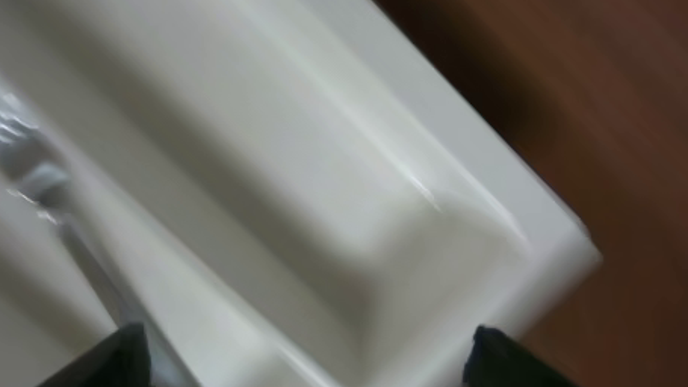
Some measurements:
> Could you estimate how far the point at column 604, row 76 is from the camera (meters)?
0.252 m.
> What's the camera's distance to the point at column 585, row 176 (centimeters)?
25.8 cm.
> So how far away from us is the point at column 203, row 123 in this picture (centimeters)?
22.6 cm.
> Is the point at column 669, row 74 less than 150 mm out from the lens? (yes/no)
No.
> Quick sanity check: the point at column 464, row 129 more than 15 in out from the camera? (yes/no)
No.
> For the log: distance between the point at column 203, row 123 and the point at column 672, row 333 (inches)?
10.6 in.
